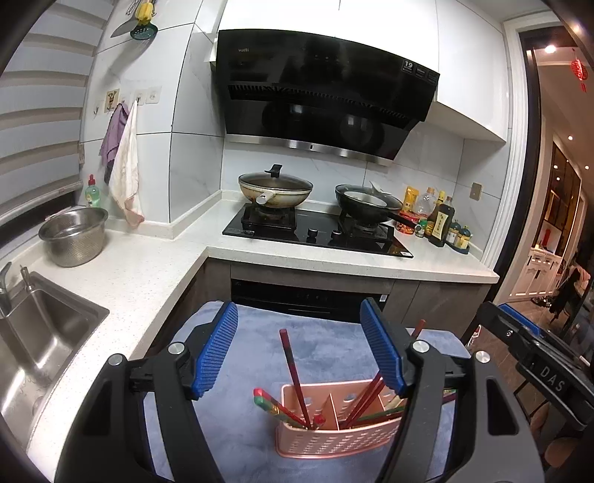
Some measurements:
Find the depth of the spot at pixel column 413, row 324. Answer in inches. Reply in plain English.

I'd say 34.9 inches.

I'd like to know how much farther the spot at pixel column 313, row 182 is than the spot at pixel column 201, row 170 from where the camera is. Answer in inches. Reply in plain English.

It's 12.8 inches deeper.

Assess if the spot at pixel column 256, row 330 is at a larger distance from the camera than the spot at pixel column 146, row 211. (yes/no)

no

Determine the additional camera distance of the spot at pixel column 300, row 259 over the spot at pixel column 361, row 352. Answer in inches. Reply in plain English.

Roughly 11.2 inches farther from the camera.

